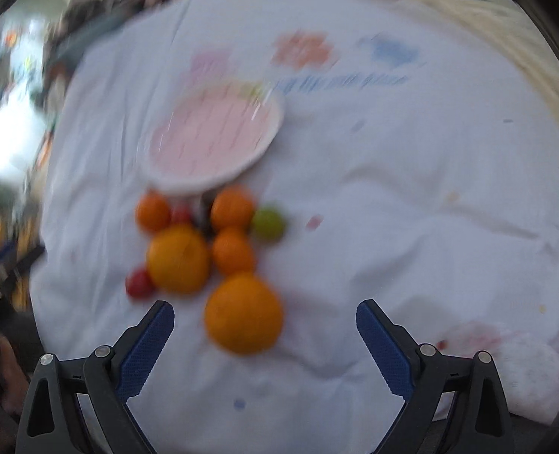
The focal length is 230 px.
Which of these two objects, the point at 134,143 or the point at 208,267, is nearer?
the point at 208,267

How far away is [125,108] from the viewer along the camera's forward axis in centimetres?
32.0

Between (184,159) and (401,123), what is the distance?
0.276m

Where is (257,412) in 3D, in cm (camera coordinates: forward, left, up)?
(14.6, 1.6, -15.3)

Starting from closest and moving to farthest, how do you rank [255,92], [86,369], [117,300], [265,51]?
[86,369] → [117,300] → [255,92] → [265,51]

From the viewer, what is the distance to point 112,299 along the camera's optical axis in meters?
0.198

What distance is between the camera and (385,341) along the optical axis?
7.7 centimetres

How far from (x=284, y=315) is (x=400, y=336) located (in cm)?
11.7

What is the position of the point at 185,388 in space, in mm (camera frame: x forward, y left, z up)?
(156, 81, -143)

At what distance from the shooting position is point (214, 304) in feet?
0.507

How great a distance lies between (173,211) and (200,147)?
10.4 centimetres

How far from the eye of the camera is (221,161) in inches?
10.32

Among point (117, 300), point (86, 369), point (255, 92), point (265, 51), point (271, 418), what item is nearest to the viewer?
point (86, 369)

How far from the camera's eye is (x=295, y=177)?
0.762 ft

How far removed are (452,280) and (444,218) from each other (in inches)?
2.46

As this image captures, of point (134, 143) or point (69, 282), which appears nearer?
point (69, 282)

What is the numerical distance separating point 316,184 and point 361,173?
0.161 ft

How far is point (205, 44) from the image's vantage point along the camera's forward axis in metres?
0.362

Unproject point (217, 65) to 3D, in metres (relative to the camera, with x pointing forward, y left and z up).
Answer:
(0.331, 0.106, 0.292)

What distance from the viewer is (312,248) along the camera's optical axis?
0.646ft

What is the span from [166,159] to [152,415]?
0.304m

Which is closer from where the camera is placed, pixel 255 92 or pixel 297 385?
pixel 297 385

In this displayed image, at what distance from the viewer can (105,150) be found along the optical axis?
283mm
